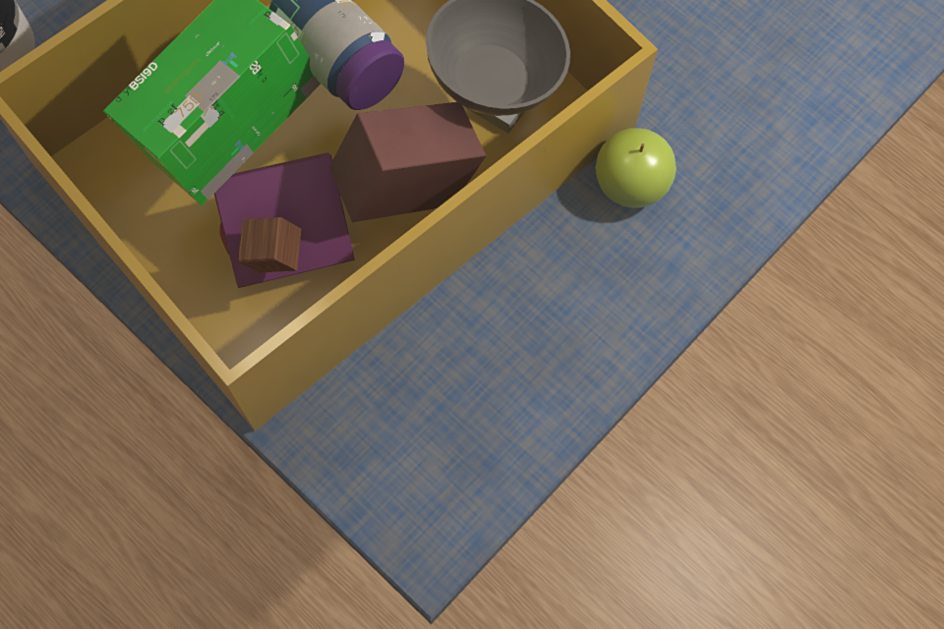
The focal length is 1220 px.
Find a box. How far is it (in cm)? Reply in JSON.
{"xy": [215, 94], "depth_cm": 84.4}
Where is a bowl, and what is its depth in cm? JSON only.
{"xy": [498, 54], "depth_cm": 94.9}
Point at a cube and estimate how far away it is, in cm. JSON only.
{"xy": [269, 245], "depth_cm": 88.5}
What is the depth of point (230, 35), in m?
0.86
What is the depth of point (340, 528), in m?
0.90
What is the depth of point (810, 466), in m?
1.87
